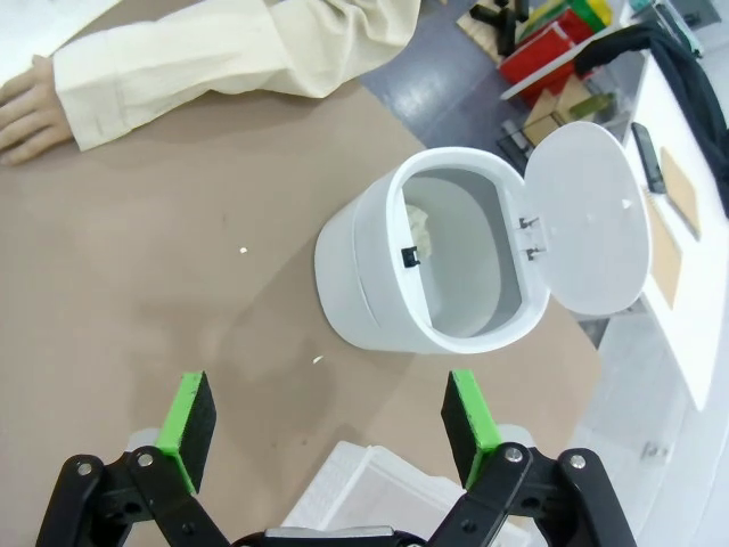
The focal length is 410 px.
**Can you tell how far the spot at pixel (329,205) is from the camera in metres? Just the number.**
0.363

**Measure the spot at pixel (581,218) to the spot at pixel (128,333), straight line. (Unit: metres) Just the number.**
0.325

**The white bin at (444,256) and the spot at pixel (400,245): which of them is farther from the lens? Not visible? Then just say 'can't see it'.**
white bin at (444,256)

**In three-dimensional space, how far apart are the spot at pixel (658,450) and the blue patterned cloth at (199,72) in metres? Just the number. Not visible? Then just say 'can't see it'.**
can't see it

